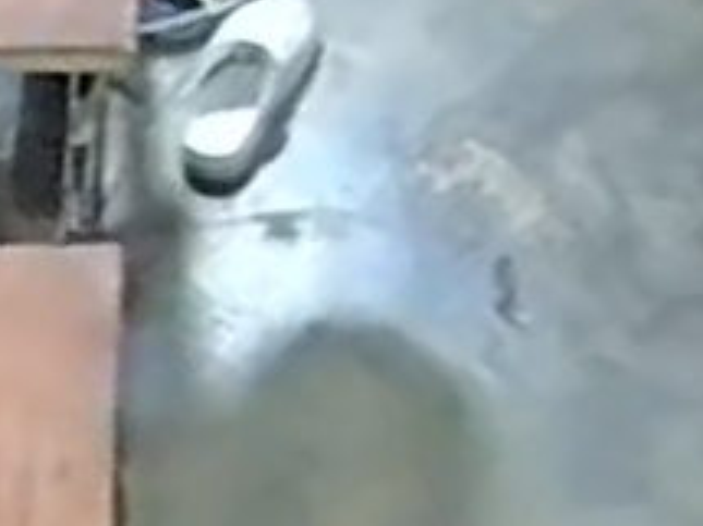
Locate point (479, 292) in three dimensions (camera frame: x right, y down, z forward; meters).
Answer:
(0.135, 0.031, 1.927)

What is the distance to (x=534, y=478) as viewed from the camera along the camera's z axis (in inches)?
70.98

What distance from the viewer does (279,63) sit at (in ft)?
6.41

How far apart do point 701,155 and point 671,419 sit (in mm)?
380

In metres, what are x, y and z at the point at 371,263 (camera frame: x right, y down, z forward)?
(0.021, 0.000, 1.936)

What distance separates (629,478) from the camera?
176.7 cm

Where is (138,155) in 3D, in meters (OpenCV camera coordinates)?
(-0.222, -0.113, 1.904)

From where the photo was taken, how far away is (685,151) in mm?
2004

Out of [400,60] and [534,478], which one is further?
[400,60]

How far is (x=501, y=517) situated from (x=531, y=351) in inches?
7.02

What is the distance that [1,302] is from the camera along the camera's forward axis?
31.98 inches

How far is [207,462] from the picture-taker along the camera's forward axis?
1855 mm

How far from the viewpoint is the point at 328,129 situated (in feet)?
6.44

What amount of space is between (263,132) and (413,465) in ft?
1.28

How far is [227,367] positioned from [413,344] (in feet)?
0.64

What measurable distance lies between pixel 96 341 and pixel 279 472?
3.488ft

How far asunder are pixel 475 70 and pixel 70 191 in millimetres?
479

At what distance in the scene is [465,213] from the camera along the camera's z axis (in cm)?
193.2

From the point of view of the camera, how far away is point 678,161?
2.00 meters
